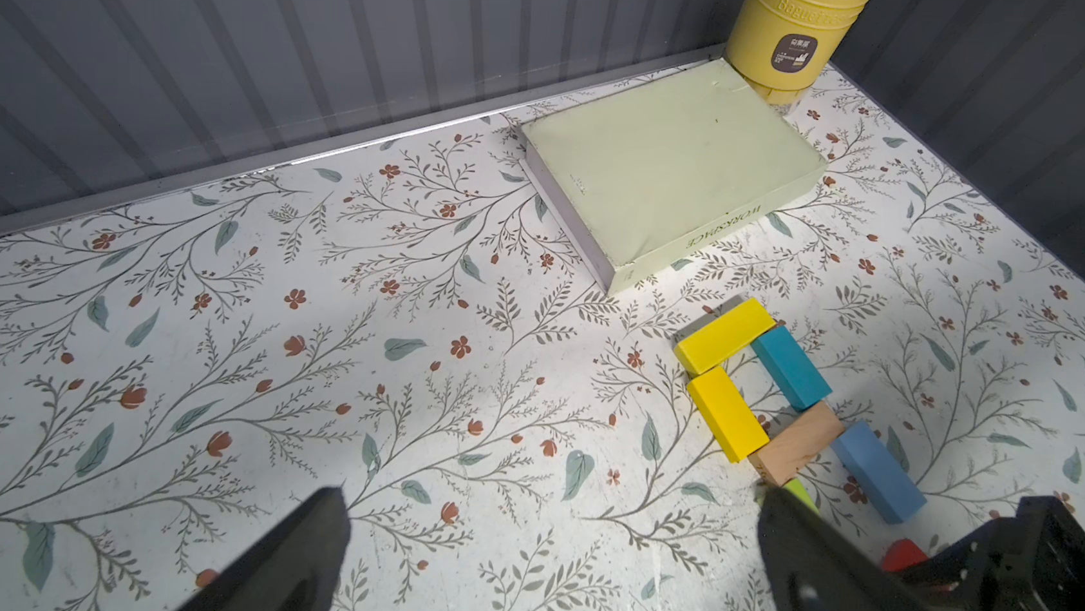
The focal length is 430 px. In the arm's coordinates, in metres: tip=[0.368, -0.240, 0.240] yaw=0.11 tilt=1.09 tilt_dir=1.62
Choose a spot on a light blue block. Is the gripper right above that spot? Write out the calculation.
Light blue block: at (896, 498)
Spot straight below the gripper: (513, 561)
Gap right in the image ≈ 0.267 m
Gap up in the image ≈ 0.033 m
Image right, in the arm's axes = (cos(yaw), sin(yaw)) = (cos(0.11), sin(0.11)) = (0.994, 0.110)
Image up, in the arm's axes = (-sin(yaw), cos(yaw)) = (-0.110, 0.994)
Move = gap right × image right + gap up × image up = 0.267 × (0.994, 0.110) + 0.033 × (-0.110, 0.994) = (0.262, 0.062) m
Goal = tip + move = (0.368, -0.240) + (0.262, 0.062) = (0.630, -0.178) m
Length of the move = √(0.262² + 0.062²) = 0.269 m
Lined up (within 0.02 m)? 0.269 ≥ 0.02, so no
